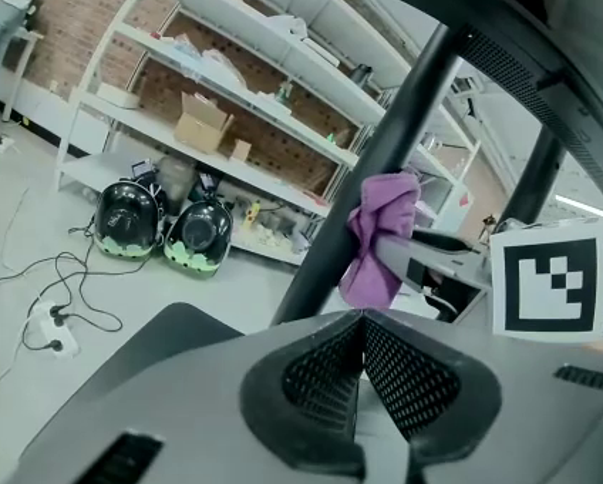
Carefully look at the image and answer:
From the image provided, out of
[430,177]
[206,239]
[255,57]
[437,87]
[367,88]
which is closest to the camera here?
[437,87]

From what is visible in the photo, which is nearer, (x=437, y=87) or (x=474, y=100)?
(x=437, y=87)

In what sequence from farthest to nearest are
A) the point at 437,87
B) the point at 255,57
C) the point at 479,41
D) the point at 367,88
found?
the point at 367,88 → the point at 255,57 → the point at 437,87 → the point at 479,41

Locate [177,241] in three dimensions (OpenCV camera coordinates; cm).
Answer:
(-66.2, 1.2, 112.9)

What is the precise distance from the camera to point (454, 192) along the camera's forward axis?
6.152ft

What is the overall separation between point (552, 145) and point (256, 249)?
1.579 m

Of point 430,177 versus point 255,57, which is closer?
point 255,57

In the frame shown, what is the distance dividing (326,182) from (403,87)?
2.044 m

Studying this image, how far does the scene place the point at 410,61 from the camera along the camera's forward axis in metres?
1.648

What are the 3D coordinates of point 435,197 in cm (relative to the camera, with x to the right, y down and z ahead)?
(149.6, -47.6, 205.3)

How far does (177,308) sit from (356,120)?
2140 millimetres

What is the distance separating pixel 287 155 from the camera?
6.388ft

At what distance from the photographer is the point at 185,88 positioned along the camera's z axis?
1.478 m

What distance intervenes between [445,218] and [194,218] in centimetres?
235.9

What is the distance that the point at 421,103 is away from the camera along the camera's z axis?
16.7 cm

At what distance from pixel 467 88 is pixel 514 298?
294.6 cm

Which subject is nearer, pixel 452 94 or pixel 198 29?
pixel 198 29

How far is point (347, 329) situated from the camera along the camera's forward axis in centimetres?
9.5

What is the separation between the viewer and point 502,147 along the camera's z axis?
6.866 ft

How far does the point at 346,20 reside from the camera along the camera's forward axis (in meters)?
1.001

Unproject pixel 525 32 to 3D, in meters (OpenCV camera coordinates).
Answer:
(0.149, -0.145, 0.050)

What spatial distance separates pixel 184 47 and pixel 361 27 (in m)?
1.163

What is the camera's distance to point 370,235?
20.2 cm
